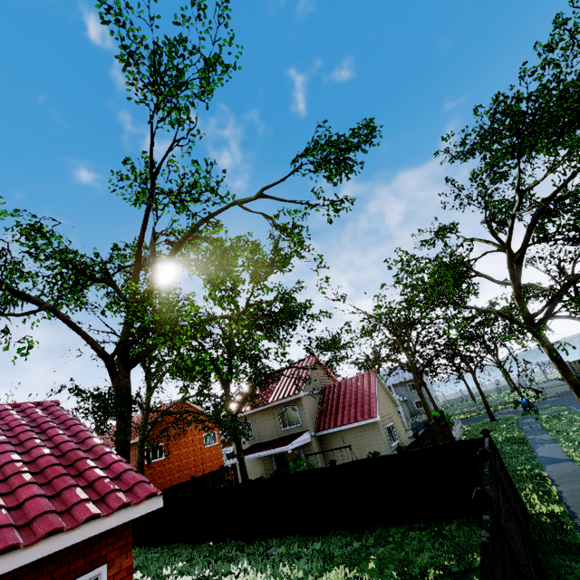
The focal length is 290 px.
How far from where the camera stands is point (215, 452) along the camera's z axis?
3328 centimetres

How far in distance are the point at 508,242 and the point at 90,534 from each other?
15.8 metres

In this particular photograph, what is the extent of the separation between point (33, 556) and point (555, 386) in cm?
5656

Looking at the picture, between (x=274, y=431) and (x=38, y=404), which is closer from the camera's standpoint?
(x=38, y=404)

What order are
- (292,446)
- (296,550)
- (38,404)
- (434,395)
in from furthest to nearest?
(434,395) → (292,446) → (296,550) → (38,404)

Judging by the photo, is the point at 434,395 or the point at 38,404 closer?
the point at 38,404

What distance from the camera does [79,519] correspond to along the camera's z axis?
4.96 metres

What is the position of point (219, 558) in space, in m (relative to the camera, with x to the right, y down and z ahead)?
(-3.00, 11.49, 12.40)

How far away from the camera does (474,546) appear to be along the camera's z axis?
800 cm

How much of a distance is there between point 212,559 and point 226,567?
2.33 metres

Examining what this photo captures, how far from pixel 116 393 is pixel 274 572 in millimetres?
11110

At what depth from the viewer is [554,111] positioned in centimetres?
895

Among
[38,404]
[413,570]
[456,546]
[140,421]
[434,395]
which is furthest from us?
[434,395]

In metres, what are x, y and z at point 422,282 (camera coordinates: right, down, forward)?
(4.89, -0.28, 10.69)

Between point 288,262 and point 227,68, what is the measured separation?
33.1 feet

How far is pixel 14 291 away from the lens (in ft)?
40.4

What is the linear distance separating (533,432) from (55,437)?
25641mm

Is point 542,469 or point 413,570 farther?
point 542,469

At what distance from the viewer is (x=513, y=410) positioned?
30703mm

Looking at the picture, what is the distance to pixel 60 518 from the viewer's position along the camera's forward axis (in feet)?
16.1

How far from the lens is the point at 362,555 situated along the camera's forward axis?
9.11 metres

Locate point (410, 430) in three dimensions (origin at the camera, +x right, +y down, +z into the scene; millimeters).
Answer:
(15734, 18466, 38000)

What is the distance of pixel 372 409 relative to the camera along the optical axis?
21.0 meters
